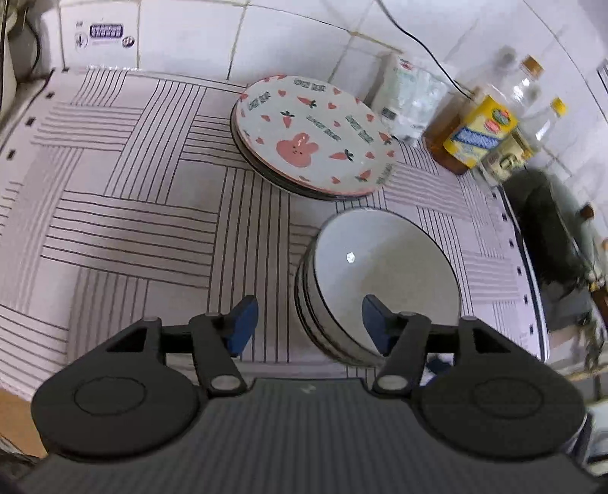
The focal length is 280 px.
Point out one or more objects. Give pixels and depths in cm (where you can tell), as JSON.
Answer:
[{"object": "white appliance", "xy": [99, 34]}, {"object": "striped cloth", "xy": [133, 189], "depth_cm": 24.1}, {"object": "plastic bag", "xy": [410, 102], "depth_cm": 35.8}]

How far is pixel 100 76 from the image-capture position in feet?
0.890

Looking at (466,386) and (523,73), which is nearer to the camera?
(466,386)

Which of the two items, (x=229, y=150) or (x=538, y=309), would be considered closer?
(x=229, y=150)

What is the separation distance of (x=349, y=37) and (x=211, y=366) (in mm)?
400

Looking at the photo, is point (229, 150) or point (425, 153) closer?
point (229, 150)

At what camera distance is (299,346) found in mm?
234

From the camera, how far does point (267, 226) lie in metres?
0.277

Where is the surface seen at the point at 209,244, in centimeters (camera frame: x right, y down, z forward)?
(-8.7, 0.8, 24.8)

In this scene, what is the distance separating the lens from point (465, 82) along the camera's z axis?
36.4cm

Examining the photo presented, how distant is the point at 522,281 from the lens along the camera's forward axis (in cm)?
40.5

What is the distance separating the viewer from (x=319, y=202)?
312mm

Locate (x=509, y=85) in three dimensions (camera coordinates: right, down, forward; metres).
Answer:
(0.316, -0.235, 0.312)

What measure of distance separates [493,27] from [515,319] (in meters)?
0.456

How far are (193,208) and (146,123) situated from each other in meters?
0.136

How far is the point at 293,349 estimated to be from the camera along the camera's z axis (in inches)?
9.08

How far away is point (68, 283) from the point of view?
0.585 ft

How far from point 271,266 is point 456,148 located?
14.34 inches
